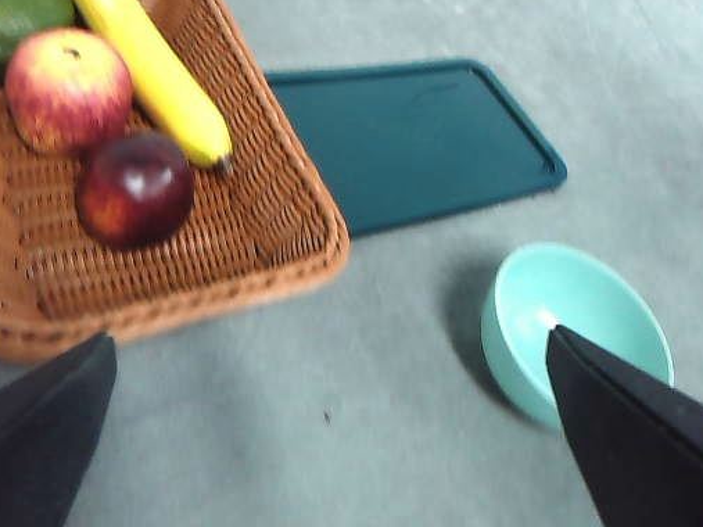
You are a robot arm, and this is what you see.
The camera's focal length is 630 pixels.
can u tell if the dark green avocado-like fruit is left or right of gripper
Answer:
Should be left.
How far apart are the jaw tips and the glossy dark maroon round plum (metres)?
Answer:
0.233 metres from the fingertips.
Robot, how far forward along the gripper's pointing direction is the long yellow banana from your fingertips (metres)?
Answer:
0.319 metres from the fingertips.
Operator question: how far should I jog the arm left/right and up/down to center on the long yellow banana (metres)?
Answer:
Just 0.132 metres to the left and 0.025 metres up.
